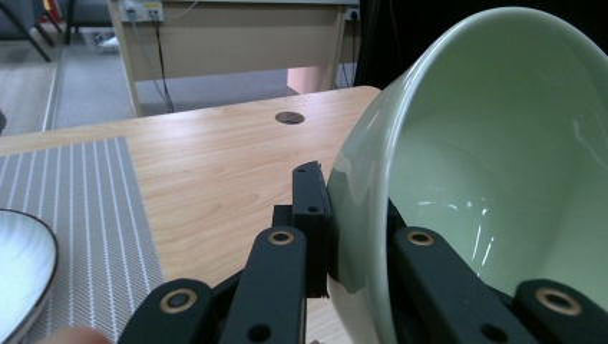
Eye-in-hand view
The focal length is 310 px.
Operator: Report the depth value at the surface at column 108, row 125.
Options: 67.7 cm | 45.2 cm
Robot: 45.2 cm
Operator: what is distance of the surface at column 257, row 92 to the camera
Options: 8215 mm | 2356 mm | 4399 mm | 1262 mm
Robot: 2356 mm
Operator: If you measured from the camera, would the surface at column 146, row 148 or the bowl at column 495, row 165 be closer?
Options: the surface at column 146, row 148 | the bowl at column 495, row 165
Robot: the bowl at column 495, row 165
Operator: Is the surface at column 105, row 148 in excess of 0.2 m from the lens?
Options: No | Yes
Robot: Yes
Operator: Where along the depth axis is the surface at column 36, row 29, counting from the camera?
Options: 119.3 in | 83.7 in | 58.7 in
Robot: 119.3 in
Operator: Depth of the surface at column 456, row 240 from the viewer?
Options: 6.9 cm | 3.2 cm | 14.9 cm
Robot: 14.9 cm
